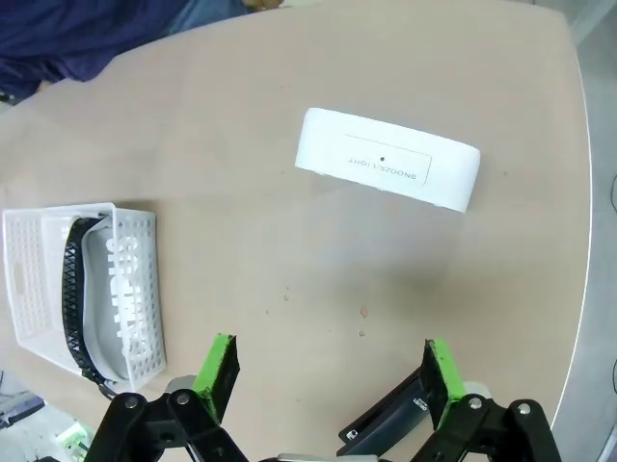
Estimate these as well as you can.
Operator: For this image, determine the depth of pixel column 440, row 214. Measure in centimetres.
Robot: 29.3 centimetres
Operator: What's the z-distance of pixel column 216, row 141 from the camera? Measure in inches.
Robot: 13.7 inches
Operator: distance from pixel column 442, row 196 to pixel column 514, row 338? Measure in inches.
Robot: 6.6 inches
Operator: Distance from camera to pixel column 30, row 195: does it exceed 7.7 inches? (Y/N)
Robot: Y
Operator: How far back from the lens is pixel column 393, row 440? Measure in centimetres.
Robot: 27.3 centimetres
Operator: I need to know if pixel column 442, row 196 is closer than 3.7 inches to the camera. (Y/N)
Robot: N
